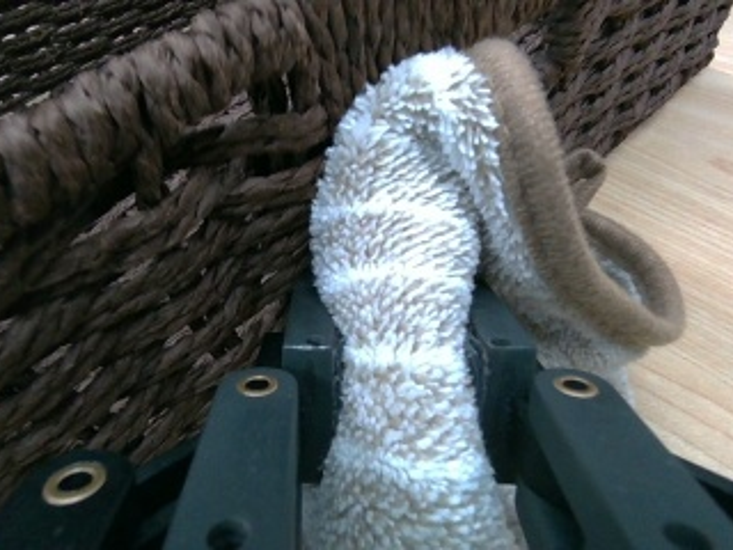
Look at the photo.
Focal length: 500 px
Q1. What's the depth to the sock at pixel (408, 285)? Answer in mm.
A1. Maybe 84 millimetres.

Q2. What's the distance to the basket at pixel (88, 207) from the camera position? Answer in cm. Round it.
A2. The basket at pixel (88, 207) sits about 8 centimetres away.

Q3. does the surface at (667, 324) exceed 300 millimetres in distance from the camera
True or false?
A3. false

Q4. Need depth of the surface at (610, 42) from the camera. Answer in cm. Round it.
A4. 16 centimetres from the camera.

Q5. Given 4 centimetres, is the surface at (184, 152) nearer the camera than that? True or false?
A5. false

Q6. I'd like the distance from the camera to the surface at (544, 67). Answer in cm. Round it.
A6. Roughly 15 centimetres from the viewpoint.

